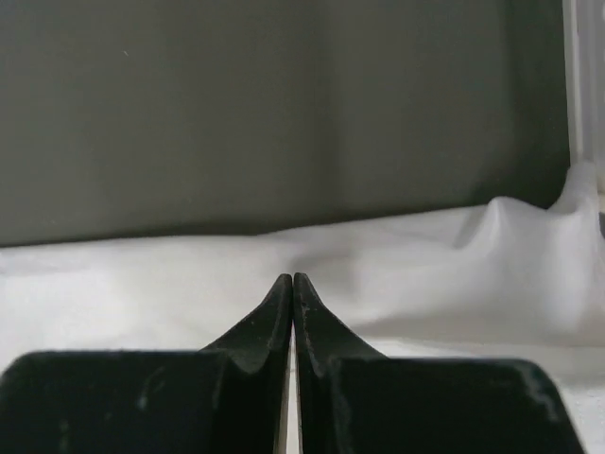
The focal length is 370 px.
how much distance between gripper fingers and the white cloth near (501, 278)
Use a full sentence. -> From the fingertips, the distance to the white cloth near (501, 278) comes to 3.4 inches.
